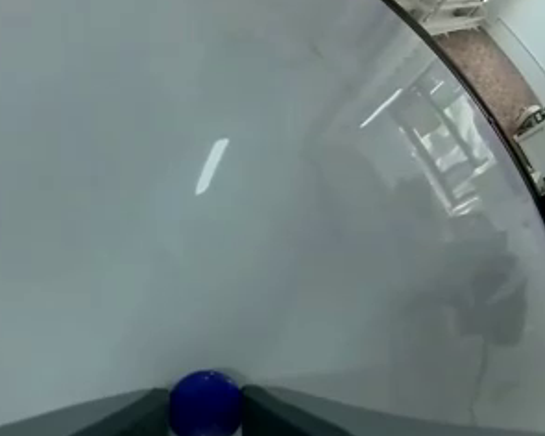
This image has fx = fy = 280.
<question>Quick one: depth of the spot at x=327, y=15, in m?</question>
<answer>approximately 0.262 metres</answer>
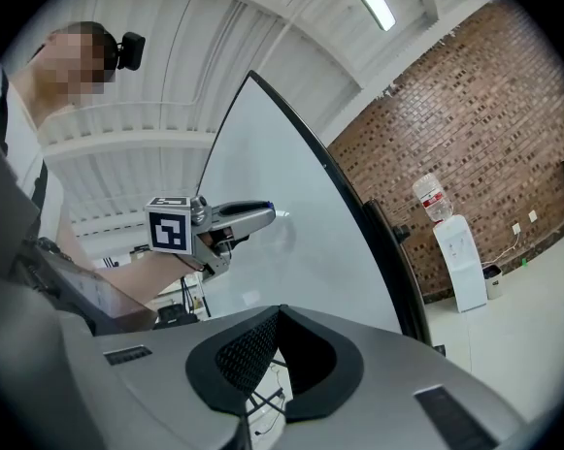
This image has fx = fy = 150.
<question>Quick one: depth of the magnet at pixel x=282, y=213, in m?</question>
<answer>approximately 0.365 metres</answer>
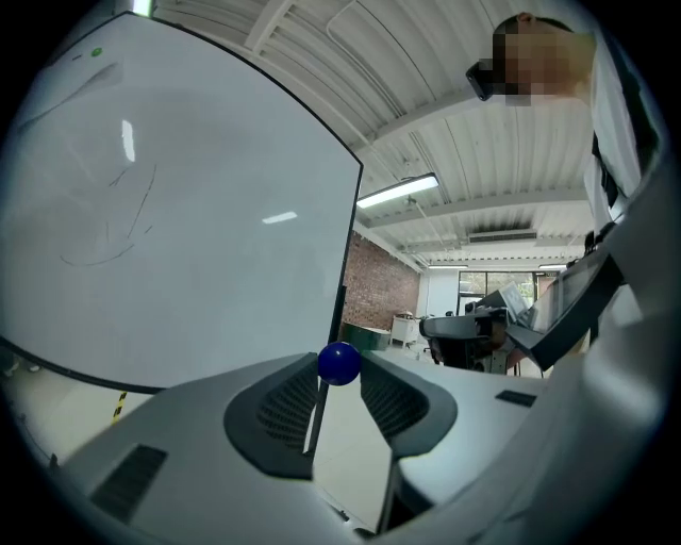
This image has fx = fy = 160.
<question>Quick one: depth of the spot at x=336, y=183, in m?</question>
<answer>approximately 0.667 metres</answer>
